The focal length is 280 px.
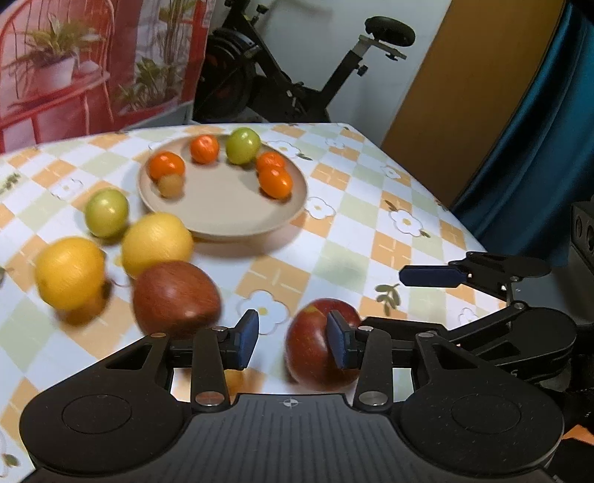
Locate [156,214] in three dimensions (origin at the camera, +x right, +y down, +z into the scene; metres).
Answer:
(-0.107, -0.029, 0.201)

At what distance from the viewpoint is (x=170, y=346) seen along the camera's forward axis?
0.092m

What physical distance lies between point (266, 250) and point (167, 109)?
1095 mm

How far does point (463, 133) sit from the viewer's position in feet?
2.220

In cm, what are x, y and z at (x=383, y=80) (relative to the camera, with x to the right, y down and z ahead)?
(46.0, -85.9, 114.7)

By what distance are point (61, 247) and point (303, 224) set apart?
24.9cm

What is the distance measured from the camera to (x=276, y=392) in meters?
0.188

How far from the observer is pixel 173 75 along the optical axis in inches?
35.84

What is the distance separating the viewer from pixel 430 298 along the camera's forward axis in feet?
0.974

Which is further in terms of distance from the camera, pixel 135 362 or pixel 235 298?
pixel 235 298

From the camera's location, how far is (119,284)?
207mm

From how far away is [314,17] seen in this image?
3.357ft

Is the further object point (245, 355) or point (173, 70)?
point (173, 70)

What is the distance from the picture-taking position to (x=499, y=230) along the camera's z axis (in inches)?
22.96

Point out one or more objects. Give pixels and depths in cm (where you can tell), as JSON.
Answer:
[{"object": "green apple", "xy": [242, 145], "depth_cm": 33.3}, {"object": "beige plate", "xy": [223, 229]}, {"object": "exercise bike", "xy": [297, 86], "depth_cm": 93.0}, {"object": "green fruit", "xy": [107, 212], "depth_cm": 21.2}, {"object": "blue curtain", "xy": [537, 129]}]

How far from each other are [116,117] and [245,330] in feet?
3.418

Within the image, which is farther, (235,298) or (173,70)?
(173,70)

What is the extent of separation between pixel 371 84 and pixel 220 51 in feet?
2.489
